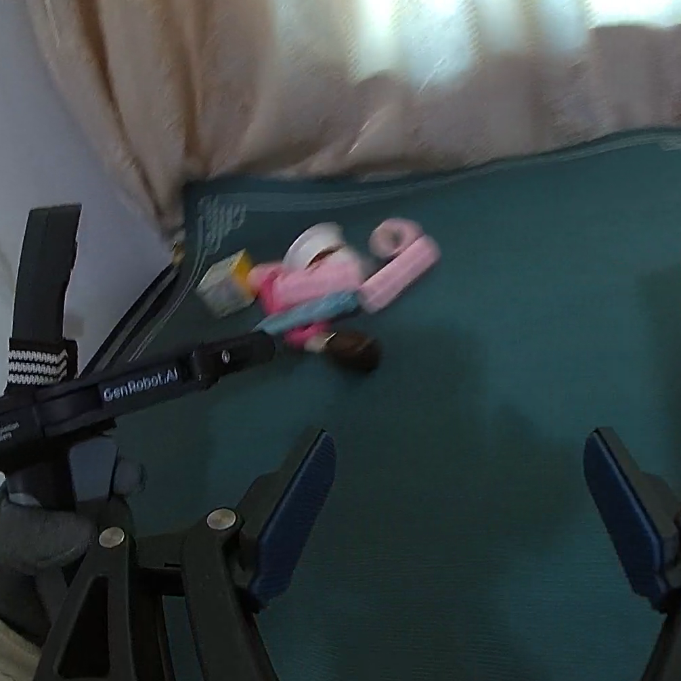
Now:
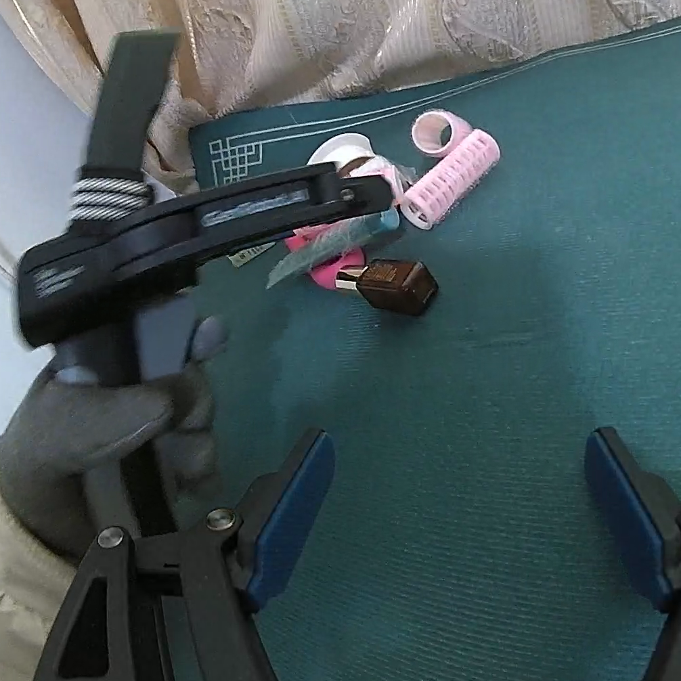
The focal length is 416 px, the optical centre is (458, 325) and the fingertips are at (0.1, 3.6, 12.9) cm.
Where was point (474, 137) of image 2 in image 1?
[421, 242]
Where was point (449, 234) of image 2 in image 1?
[394, 315]
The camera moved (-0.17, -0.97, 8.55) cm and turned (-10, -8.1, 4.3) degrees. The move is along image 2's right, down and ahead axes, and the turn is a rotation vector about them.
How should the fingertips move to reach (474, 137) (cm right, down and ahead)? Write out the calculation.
Same point in image 1: (421, 242)
Lens distortion: too large to triangulate
Depth by eye: about 23.6 cm
Right of the camera: about 1.0 cm
Down from the camera: about -11.5 cm
From the fingertips = (right, down, depth) - fingertips = (1.0, -11.5, 23.6) - (0.1, 3.6, 12.9) = (0.9, -15.1, 10.7) cm
Between the fingers? no
